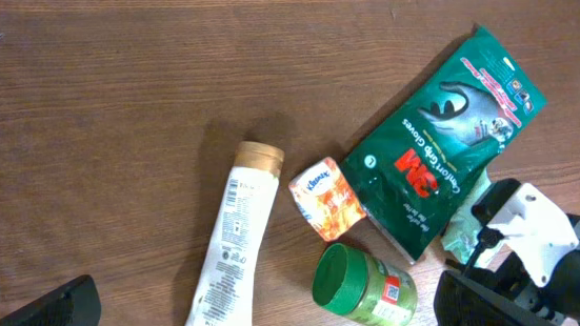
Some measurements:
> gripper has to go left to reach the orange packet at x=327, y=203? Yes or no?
No.
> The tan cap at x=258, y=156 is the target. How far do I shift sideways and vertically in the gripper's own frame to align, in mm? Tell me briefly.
Move the gripper 10mm left and 55mm down.
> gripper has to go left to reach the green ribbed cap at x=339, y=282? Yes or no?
No.
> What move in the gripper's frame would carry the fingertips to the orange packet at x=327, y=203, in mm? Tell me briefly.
It's 61mm right, 111mm down and 232mm forward in the gripper's frame.
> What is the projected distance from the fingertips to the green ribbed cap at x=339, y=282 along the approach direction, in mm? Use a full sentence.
Looking down the gripper's axis, the fingertips are behind the green ribbed cap at x=339, y=282 by 169mm.
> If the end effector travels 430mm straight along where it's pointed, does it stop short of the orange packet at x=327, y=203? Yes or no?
No.
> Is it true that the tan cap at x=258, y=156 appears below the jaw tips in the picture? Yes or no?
No.
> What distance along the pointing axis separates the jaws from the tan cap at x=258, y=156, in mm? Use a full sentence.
Only counting the approach direction, the tan cap at x=258, y=156 is forward of the fingertip plane by 226mm.
